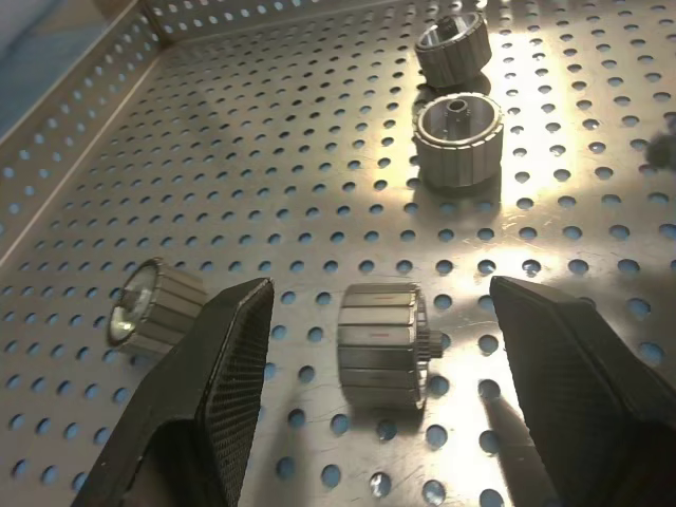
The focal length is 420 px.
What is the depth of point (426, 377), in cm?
12.9
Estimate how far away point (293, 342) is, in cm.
15.2
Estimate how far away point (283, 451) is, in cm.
13.0
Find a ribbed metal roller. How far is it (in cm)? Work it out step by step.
Location: (158, 305)
Opposite edges: (134, 353), (176, 269)
Apparent span = sqrt((176 - 134)^2 + (353 - 269)^2) = 94 px
Physical span ≈ 3.4 cm
Distance = focal length * physical span / apparent span = 420 * 3.4 / 94 = 15.2 cm
